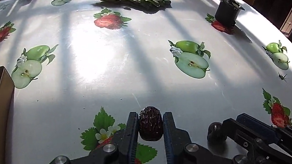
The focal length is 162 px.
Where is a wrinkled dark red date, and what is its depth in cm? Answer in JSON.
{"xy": [150, 127], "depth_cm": 11.3}
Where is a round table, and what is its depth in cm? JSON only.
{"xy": [124, 60], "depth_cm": 23.4}
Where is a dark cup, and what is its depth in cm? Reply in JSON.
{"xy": [227, 11], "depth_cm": 34.5}
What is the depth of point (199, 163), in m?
0.066
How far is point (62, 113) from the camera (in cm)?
16.5
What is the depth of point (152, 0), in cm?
34.7
